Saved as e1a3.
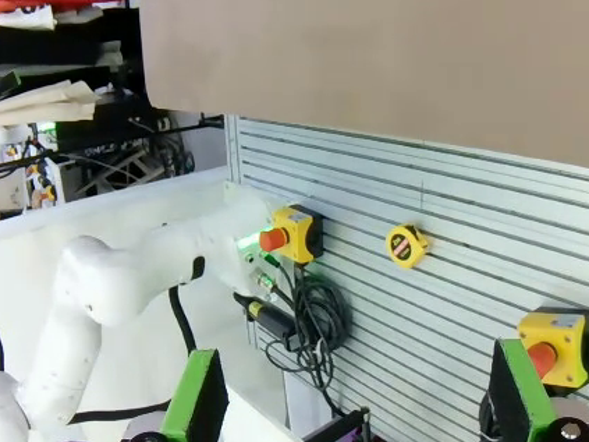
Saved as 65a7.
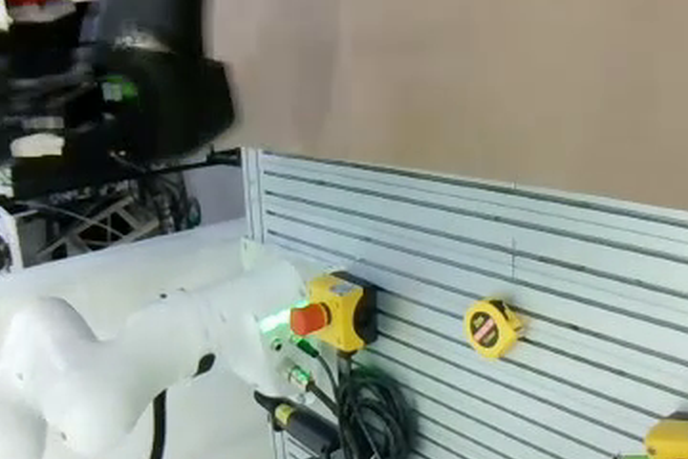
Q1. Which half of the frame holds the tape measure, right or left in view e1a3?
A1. Right

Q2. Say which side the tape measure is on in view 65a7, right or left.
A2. Right

